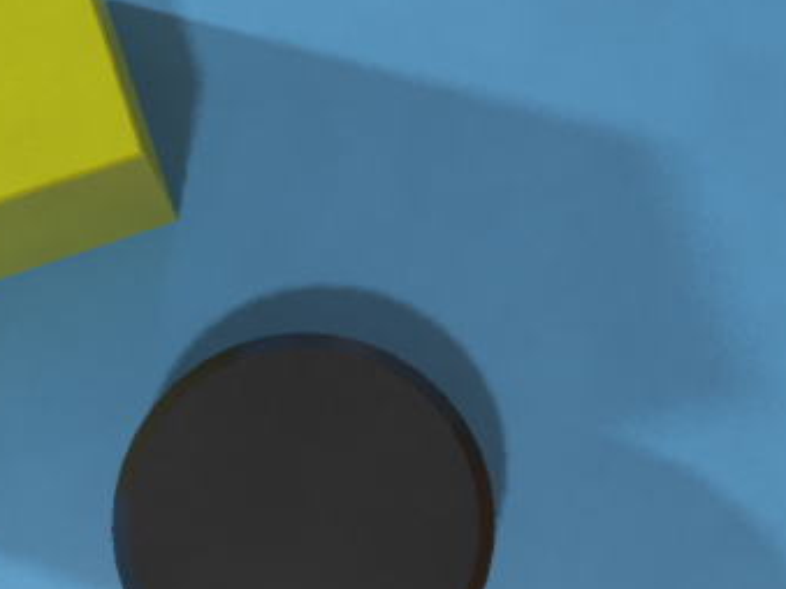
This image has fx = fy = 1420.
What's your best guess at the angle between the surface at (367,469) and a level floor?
Approximately 0 degrees

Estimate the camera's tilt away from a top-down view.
Approximately 10 degrees

